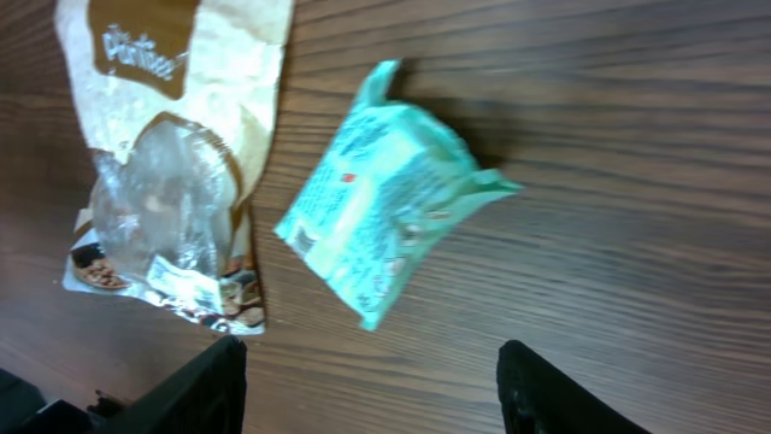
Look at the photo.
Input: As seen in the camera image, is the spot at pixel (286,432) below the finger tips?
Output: Yes.
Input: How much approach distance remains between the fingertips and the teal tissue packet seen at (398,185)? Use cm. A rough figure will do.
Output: 7 cm forward.
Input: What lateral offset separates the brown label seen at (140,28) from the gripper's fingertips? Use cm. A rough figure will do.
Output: From here, 12 cm to the left.
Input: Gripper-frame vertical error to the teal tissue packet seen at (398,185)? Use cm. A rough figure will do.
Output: It's 2 cm up.
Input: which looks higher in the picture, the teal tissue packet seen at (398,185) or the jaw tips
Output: The teal tissue packet seen at (398,185) is higher in the picture.
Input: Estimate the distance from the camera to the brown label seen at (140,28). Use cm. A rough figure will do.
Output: Looks like 19 cm.
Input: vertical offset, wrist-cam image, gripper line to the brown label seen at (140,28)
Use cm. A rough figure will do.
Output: Go 8 cm up.
